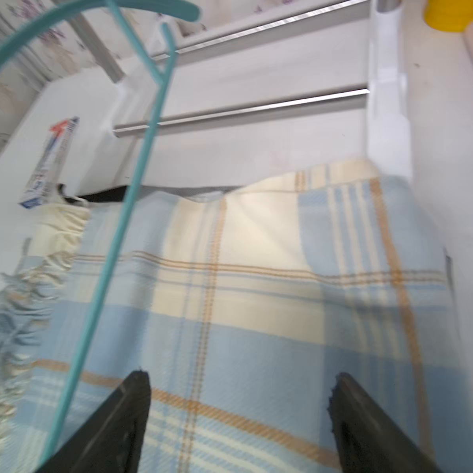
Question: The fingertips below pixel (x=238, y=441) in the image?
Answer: No.

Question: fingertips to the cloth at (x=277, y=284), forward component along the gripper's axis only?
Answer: Estimated 0.103m.

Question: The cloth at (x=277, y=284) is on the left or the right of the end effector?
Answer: Pretty sure it's right.

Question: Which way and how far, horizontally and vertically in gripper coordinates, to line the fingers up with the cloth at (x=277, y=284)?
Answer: The gripper should go 0.032m right and 0.034m down.

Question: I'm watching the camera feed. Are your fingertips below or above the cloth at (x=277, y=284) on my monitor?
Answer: The fingertips appear below the cloth at (x=277, y=284) in the image.

